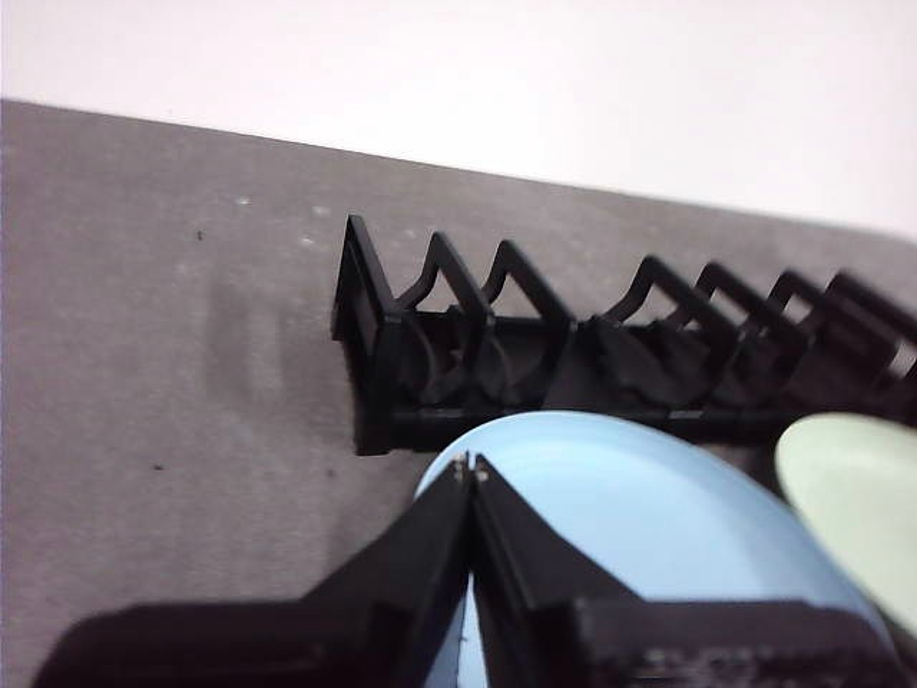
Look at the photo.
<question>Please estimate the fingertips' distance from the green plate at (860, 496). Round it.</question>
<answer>roughly 36 centimeters</answer>
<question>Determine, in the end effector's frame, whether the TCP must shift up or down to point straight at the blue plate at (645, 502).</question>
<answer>The gripper should go down.</answer>
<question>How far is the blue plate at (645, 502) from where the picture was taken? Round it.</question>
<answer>Roughly 34 centimeters.</answer>
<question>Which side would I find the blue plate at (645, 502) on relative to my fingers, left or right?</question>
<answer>From what I can see, right.</answer>
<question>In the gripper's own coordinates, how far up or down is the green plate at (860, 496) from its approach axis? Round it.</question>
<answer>Shift 15 centimeters down.</answer>
